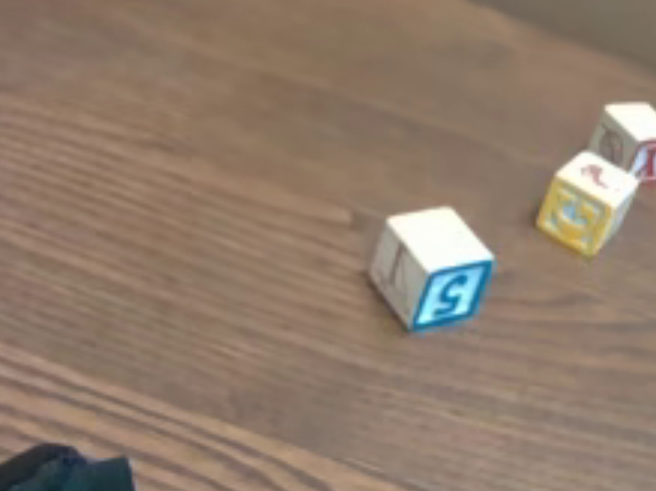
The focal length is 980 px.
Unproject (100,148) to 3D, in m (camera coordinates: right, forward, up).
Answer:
(-0.085, 0.408, 0.039)

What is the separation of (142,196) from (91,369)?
3.50 inches

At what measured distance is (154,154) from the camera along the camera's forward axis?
16.26 inches

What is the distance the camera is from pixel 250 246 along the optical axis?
1.247 ft

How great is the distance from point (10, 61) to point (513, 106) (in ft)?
0.768

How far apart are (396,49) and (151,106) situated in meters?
0.149

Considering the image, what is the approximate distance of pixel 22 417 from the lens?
0.305m

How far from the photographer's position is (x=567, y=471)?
32.2 centimetres

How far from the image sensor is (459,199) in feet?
1.420

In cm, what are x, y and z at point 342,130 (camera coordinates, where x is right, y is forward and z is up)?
(0.8, 45.7, 5.3)

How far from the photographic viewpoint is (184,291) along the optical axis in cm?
35.6

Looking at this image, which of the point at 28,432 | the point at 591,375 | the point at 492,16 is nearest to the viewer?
the point at 28,432

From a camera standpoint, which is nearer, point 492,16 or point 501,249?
point 501,249

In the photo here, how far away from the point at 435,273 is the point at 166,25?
0.727ft

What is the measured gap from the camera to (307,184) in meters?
0.417

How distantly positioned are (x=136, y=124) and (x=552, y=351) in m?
0.193

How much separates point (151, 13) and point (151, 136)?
0.105m

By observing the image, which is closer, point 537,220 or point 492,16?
point 537,220

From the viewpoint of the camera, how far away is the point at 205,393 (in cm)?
32.2

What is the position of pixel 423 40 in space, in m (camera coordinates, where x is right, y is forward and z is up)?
(0.053, 0.544, 0.115)

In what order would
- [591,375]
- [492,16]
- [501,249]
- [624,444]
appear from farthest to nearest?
1. [492,16]
2. [501,249]
3. [591,375]
4. [624,444]

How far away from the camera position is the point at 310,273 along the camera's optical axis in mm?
374
